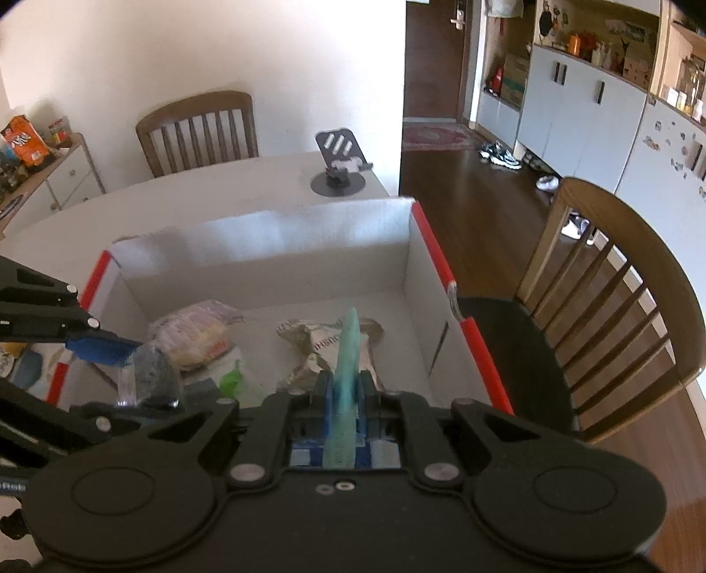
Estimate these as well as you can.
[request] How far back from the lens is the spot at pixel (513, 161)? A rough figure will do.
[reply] 210cm
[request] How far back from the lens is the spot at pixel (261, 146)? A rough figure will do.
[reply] 114cm
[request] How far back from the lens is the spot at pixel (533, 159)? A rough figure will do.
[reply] 205cm
